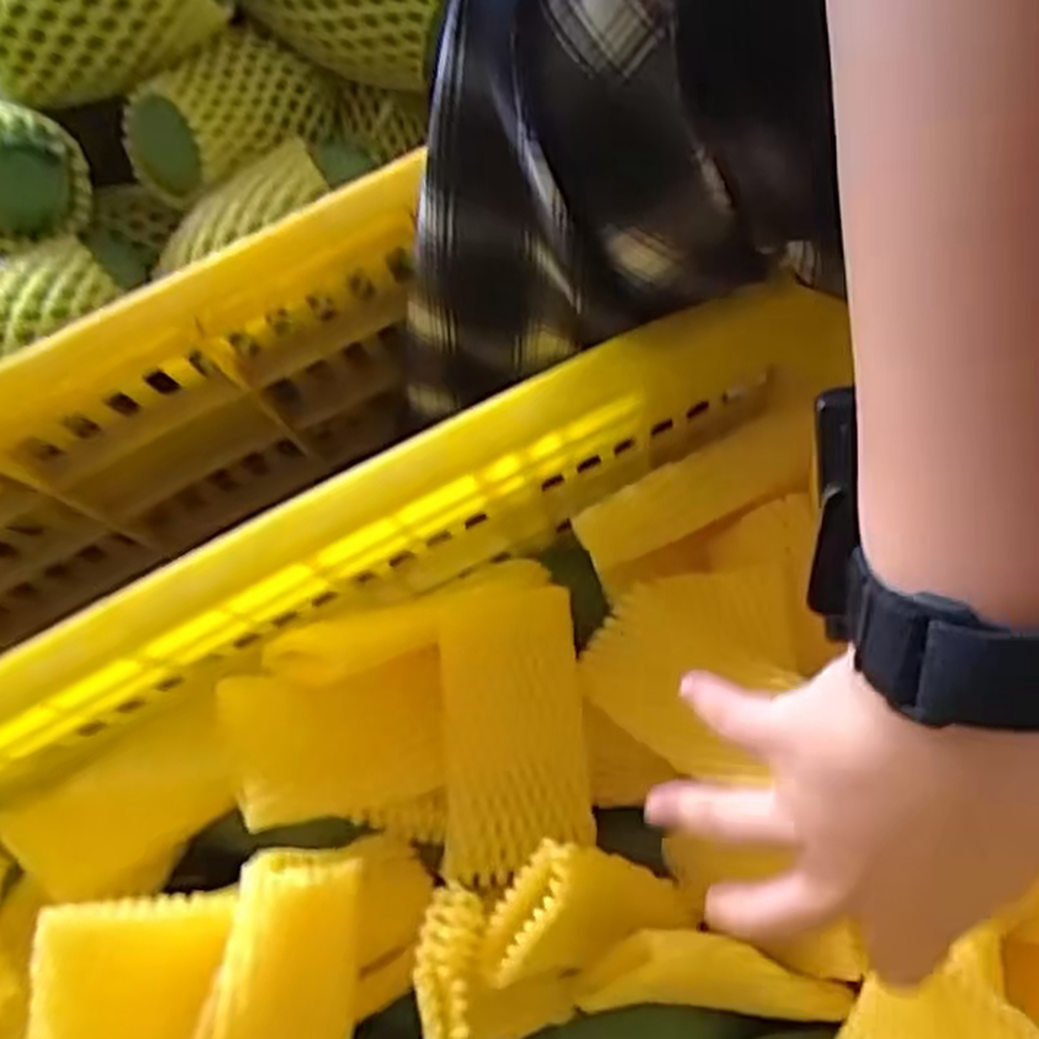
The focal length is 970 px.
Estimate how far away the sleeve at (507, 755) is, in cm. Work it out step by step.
Endpoints: (501, 592), (509, 881)
Actual size ~ 11.3 cm
Size in the image = sqrt((509 - 501)**2 + (881 - 592)**2) = 289 px
Distance from the camera = focal length * actual size / size in the image = 970 * 11.3 / 289 = 37.9 cm
